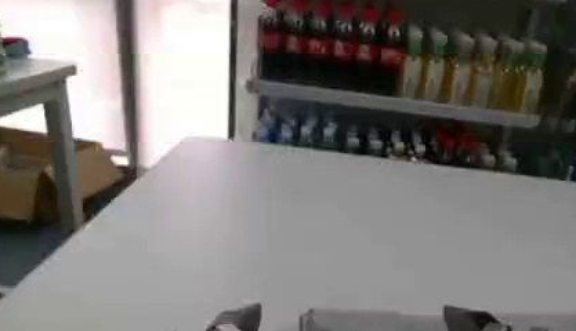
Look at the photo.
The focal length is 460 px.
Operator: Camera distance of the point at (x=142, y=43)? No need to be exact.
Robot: ~2.1 m
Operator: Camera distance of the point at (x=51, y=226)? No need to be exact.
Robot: ~1.9 m
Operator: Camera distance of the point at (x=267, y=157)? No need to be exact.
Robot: ~0.6 m
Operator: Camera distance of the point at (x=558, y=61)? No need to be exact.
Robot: ~1.3 m
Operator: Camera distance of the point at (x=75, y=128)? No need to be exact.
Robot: ~2.3 m
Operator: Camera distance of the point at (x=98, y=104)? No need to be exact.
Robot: ~2.2 m
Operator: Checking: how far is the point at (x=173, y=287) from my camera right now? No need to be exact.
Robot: ~0.4 m
